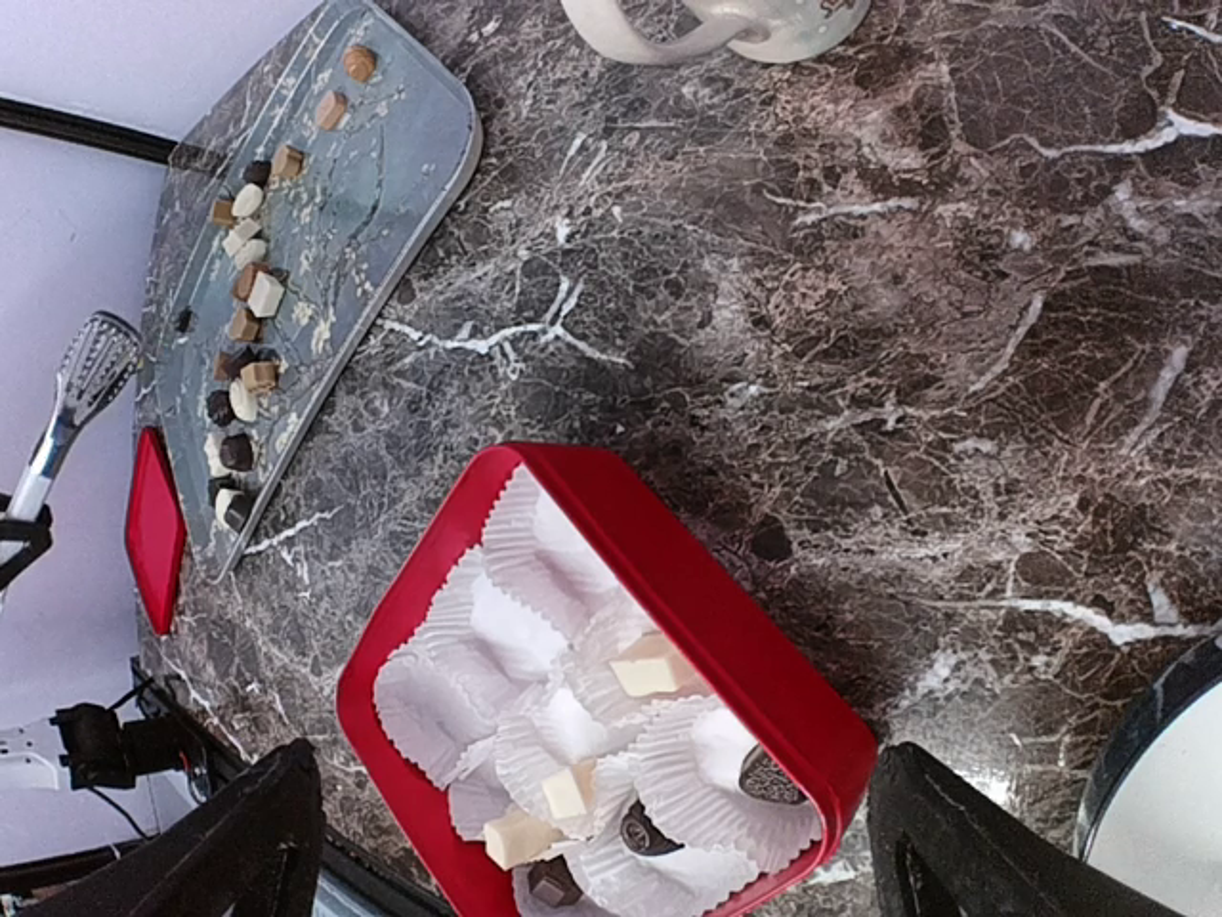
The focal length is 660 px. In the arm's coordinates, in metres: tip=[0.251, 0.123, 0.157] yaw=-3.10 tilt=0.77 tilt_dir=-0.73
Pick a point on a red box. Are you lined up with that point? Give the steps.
Red box: at (650, 545)
Spot straight below the gripper: (836, 627)
Error right in the image ~ -0.056 m
Error up in the image ~ 0.030 m
Image right, in the arm's axes = (cos(yaw), sin(yaw)) = (cos(-3.10), sin(-3.10)) = (-0.999, -0.042)
Image up, in the arm's axes = (-sin(yaw), cos(yaw)) = (0.042, -0.999)
Move = error right * image right + error up * image up = -0.056 * (-0.999, -0.042) + 0.030 * (0.042, -0.999) = (0.057, -0.028) m
Target = tip + move = (0.251, 0.123) + (0.057, -0.028) = (0.308, 0.095) m
Distance to move = sqrt(0.057**2 + (-0.028)**2) = 0.064 m
Lined up (within 0.02 m)? 0.064 >= 0.02, so no
